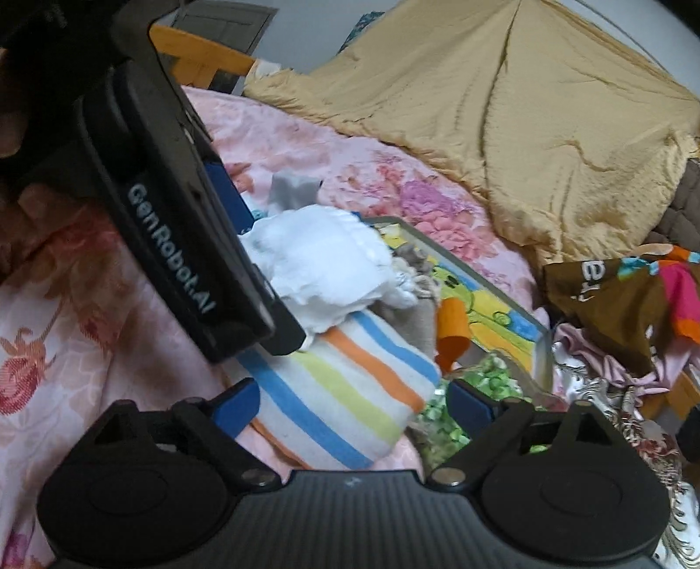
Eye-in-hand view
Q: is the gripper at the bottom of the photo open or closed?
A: it's open
Q: depth of the striped towel at (346,390)
I need it in millimeters. Digits only.
A: 165
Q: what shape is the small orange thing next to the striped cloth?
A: it looks roughly like a cylinder or a curved tube.
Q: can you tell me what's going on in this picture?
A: a gripper at the bottom faces a pile of cloths and other odds and ends on a pink floral cover, with another black device marked genrobot.ai reaching in from the left and a big yellowish cloth draped behind.
